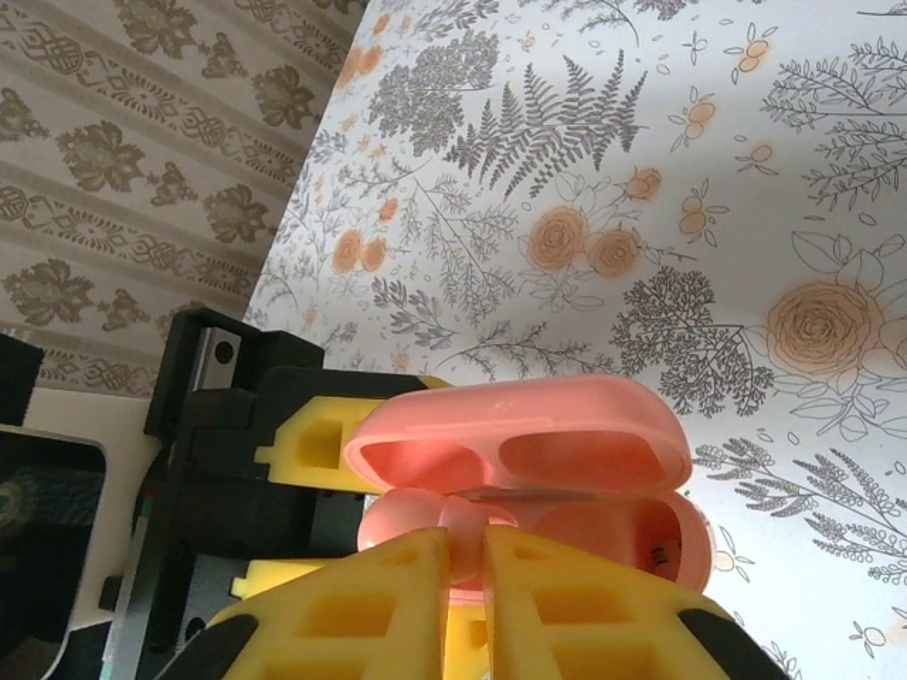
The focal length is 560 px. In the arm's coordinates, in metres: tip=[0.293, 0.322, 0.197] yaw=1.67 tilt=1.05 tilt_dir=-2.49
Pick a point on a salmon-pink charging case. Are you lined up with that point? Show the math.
Salmon-pink charging case: at (577, 461)
Spot straight below the gripper: (769, 554)
Gap right in the picture ≈ 0.016 m (measured in the arm's xy plane; from this camera angle, the point appears left of the landing spot)
Gap up in the picture ≈ 0.015 m
Picture right, in the arm's axes = (cos(yaw), sin(yaw)) = (cos(1.67), sin(1.67)) = (-0.099, 0.995)
Picture up, in the arm's axes = (-sin(yaw), cos(yaw)) = (-0.995, -0.099)
Move = gap right × picture right + gap up × picture up = 0.016 × (-0.099, 0.995) + 0.015 × (-0.995, -0.099) = (-0.017, 0.014) m
New position = tip + move = (0.293, 0.322) + (-0.017, 0.014) = (0.276, 0.336) m
Distance to move = √((-0.017)² + 0.014²) = 0.022 m
Lined up (within 0.02 m)? 0.022 ≥ 0.02, so no
